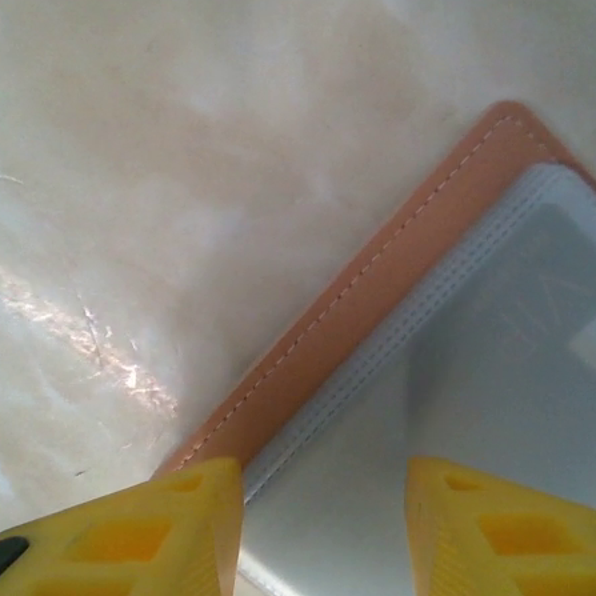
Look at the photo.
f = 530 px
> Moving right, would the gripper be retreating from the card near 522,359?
Nope
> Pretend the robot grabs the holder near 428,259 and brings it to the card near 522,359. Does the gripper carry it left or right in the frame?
right
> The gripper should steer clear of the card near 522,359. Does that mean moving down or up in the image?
down
